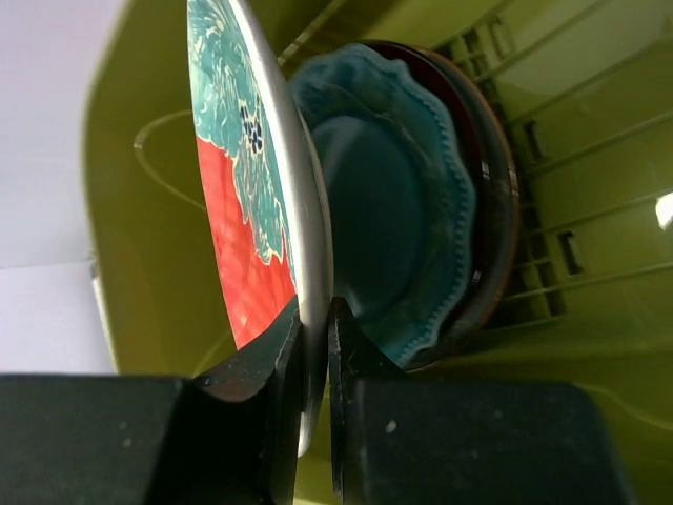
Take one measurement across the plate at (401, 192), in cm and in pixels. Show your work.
Real size ~ 17.1 cm
Edge pixels: (361, 44), (428, 346)
Size in pixels = sqrt((428 - 361)**2 + (346 - 44)**2) = 309 px
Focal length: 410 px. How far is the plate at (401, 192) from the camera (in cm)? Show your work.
Distance from the camera = focal length * real size / size in pixels = 410 * 17.1 / 309 = 22.7 cm
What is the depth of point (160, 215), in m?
0.359
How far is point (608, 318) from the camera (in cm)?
21.0
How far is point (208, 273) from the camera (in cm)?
37.7
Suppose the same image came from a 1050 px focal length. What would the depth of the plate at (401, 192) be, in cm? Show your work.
Distance from the camera = focal length * real size / size in pixels = 1050 * 17.1 / 309 = 58.1 cm
